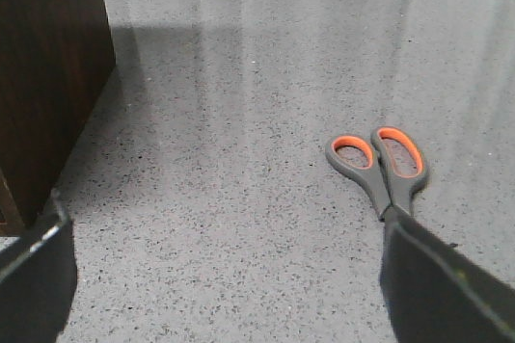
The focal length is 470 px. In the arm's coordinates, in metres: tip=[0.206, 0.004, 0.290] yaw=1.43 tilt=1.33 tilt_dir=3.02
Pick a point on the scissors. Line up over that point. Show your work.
Scissors: at (389, 188)
Where the gripper would land: below the image
Gap right in the image ≈ 0.105 m
Gap up in the image ≈ 0.187 m
Image right, in the arm's axes = (cos(yaw), sin(yaw)) = (cos(1.43), sin(1.43)) = (0.140, 0.990)
Image up, in the arm's axes = (-sin(yaw), cos(yaw)) = (-0.990, 0.140)
Move = gap right × image right + gap up × image up = 0.105 × (0.140, 0.990) + 0.187 × (-0.990, 0.140) = (-0.170, 0.130) m
Goal = tip + move = (0.206, 0.004) + (-0.170, 0.130) = (0.036, 0.134) m
Length of the move = √((-0.170)² + 0.130²) = 0.214 m
Lined up before the move (within 0.02 m)? 0.214 ≥ 0.02, so no
